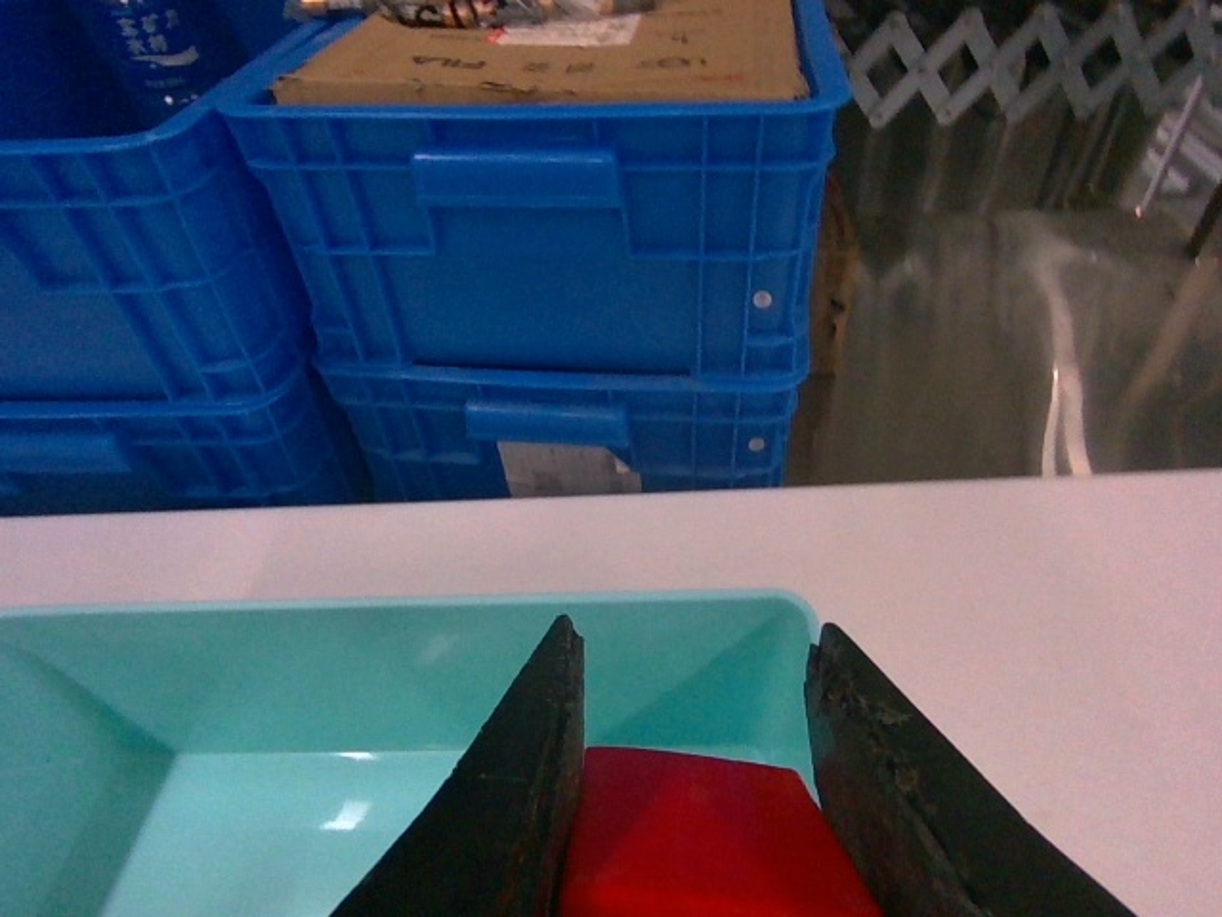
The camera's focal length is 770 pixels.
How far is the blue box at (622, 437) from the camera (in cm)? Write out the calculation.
True size ≈ 29.4 cm
Edges: (356, 432), (788, 441)
Size in pixels = √((788 − 356)² + (441 − 432)²) = 432 px
Depth = focal length × true size ÷ size in pixels = 770 × 29.4 ÷ 432 = 52.4 cm
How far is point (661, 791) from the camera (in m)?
0.09
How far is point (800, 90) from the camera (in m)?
0.39
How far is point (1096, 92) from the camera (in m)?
1.20
